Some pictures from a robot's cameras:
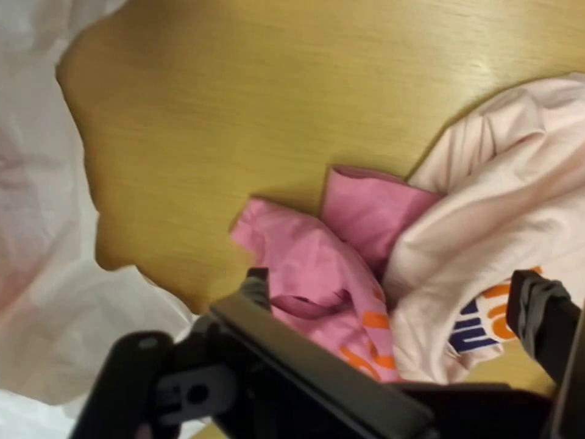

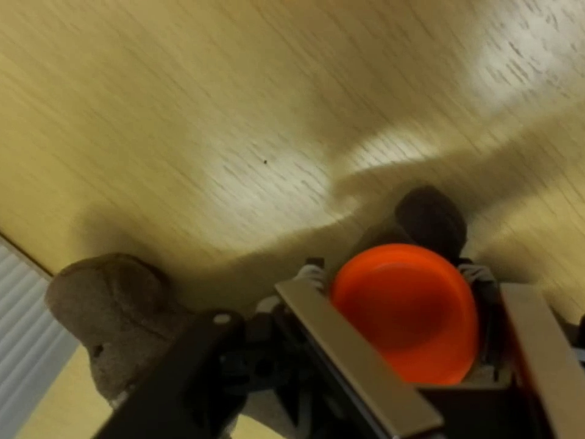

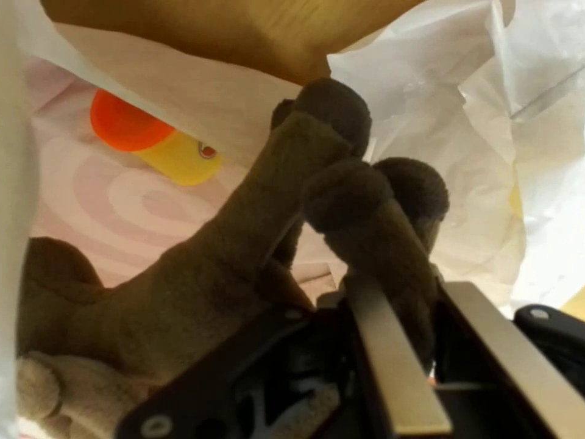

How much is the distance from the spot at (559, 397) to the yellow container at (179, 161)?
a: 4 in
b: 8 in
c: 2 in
b
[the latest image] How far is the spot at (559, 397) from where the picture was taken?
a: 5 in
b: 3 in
b
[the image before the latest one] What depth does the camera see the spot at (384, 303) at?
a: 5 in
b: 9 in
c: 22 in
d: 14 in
a
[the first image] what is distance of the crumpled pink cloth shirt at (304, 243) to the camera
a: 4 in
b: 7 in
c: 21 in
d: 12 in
d
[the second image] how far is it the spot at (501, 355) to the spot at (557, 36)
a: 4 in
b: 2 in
a
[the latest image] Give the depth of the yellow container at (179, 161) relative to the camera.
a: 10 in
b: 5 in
a
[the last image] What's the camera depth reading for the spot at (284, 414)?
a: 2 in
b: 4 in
b
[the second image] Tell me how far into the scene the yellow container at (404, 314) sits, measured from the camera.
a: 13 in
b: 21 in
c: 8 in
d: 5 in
d
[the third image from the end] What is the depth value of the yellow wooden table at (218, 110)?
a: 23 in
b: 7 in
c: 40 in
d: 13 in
d
